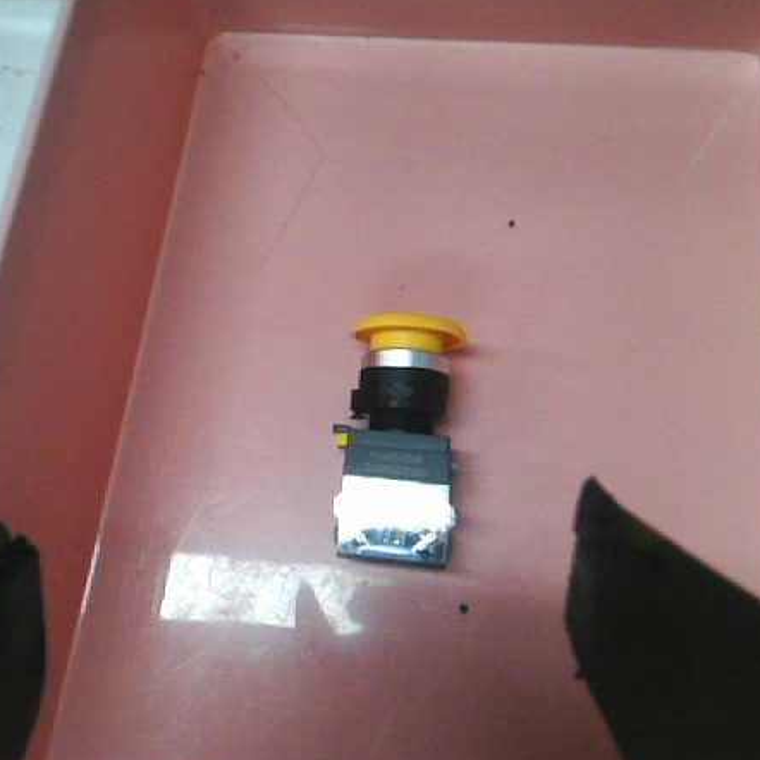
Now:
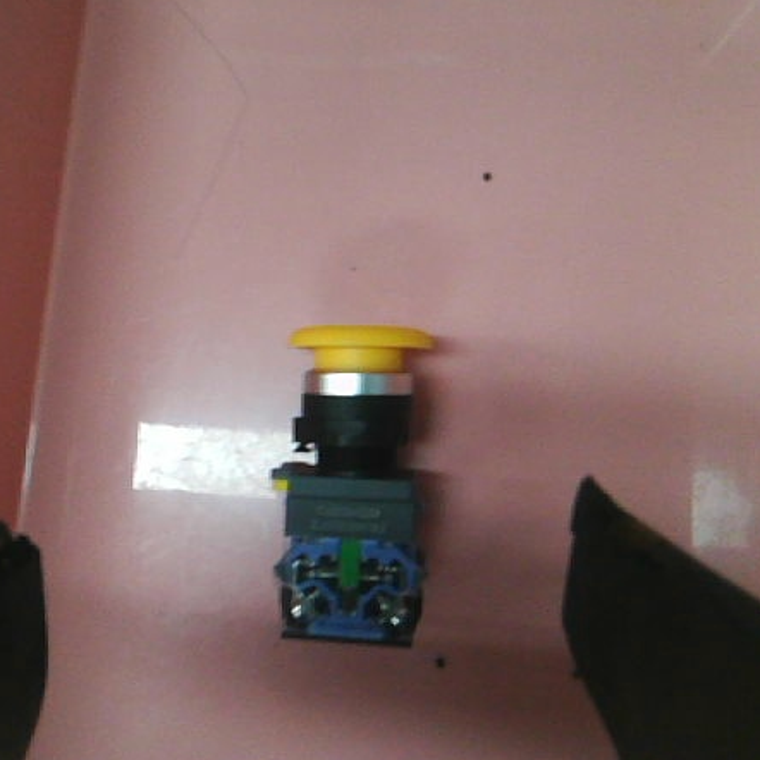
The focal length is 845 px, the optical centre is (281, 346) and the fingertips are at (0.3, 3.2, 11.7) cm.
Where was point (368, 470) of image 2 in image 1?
[413, 429]
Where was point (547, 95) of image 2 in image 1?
[560, 168]
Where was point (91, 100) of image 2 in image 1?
[196, 152]
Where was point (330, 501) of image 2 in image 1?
[382, 449]
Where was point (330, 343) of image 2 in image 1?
[386, 324]
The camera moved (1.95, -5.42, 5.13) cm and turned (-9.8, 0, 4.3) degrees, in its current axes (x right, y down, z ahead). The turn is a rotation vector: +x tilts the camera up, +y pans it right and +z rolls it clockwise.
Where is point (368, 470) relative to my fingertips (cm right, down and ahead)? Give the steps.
In image 1: (413, 429)
Lens distortion: small
Corrected for the turn = (413, 429) rotated by (9.8, 0, -4.3) degrees = (413, 274)
Parallax in y = 274 − 470 = -196 px
Pixels from centre = 274 − 346 = -72 px
Depth = (focal length × move down − pixels from centre × move ahead) ÷ parallax = (845 × (-5.42) − (-72) × 5.13) ÷ (-196) = (-4579.9 − (-369.36)) ÷ (-196) = -4210.54 ÷ (-196) = 21.5 cm
Right of the camera = (x − centre x) × depth ÷ focal length = (368 − 281) × 21.5 ÷ 845 = 2.2 cm
Down from the camera = (y − centre y) × depth ÷ focal length = (470 − 346) × 21.5 ÷ 845 = 3.2 cm
From the fingertips = (right, down, depth) − fingertips = (2.2, 3.2, 21.5) − (0.3, 3.2, 11.7) = (1.9, 0.0, 9.8) cm
Is that point where the fingertips would close? no
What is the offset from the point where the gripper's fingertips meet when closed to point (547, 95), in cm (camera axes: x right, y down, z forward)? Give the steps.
In image 1: (560, 168)
Lens distortion: small
Corrected for the turn = (560, 168) rotated by (9.8, 0, -4.3) degrees = (555, -12)
Parallax in y = -12 − 95 = -107 px
Pixels from centre = -12 − 346 = -358 px
Depth = (focal length × move down − pixels from centre × move ahead) ÷ parallax = (845 × (-5.42) − (-358) × 5.13) ÷ (-107) = (-4579.9 − (-1836.54)) ÷ (-107) = -2743.36 ÷ (-107) = 25.6 cm
Right of the camera = (x − centre x) × depth ÷ focal length = (547 − 281) × 25.6 ÷ 845 = 8.1 cm
Down from the camera = (y − centre y) × depth ÷ focal length = (95 − 346) × 25.6 ÷ 845 = -7.6 cm
From the fingertips = (right, down, depth) − fingertips = (8.1, -7.6, 25.6) − (0.3, 3.2, 11.7) = (7.8, -10.8, 13.9) cm
Is that point where the fingertips would close? no
